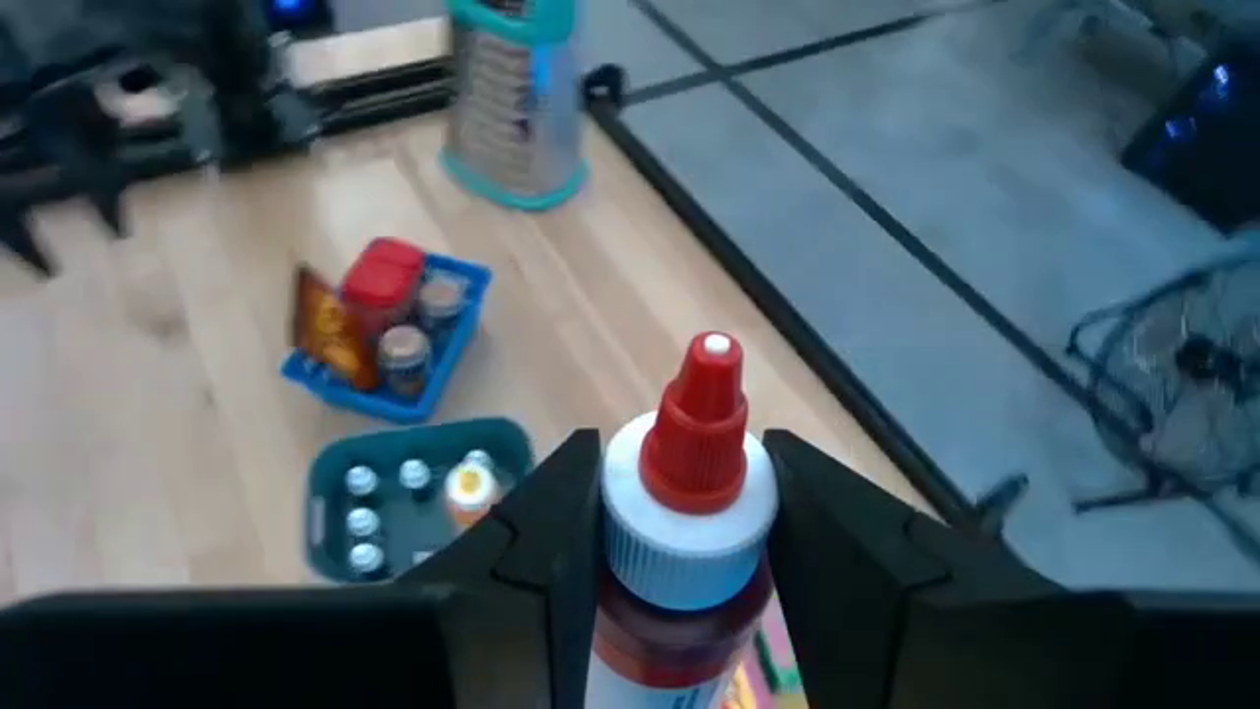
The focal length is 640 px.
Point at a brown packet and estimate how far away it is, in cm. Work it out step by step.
Pixel: (329, 333)
Endpoints: (295, 299), (378, 383)
Size in pixels = √((378 - 295)² + (383 - 299)²) = 118 px
Physical size ≈ 9.2 cm
Distance from the camera = focal length × physical size / size in pixels = 640 × 9.2 / 118 = 49.9 cm
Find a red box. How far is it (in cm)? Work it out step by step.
Pixel: (382, 278)
Endpoints: (359, 316), (414, 246)
Size in pixels = √((414 - 359)² + (316 - 246)²) = 89 px
Physical size ≈ 7.2 cm
Distance from the camera = focal length × physical size / size in pixels = 640 × 7.2 / 89 = 51.8 cm
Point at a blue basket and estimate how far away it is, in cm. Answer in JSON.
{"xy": [304, 371], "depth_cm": 49.3}
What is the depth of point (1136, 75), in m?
2.848
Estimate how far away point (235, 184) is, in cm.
65.6
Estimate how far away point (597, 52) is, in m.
2.492
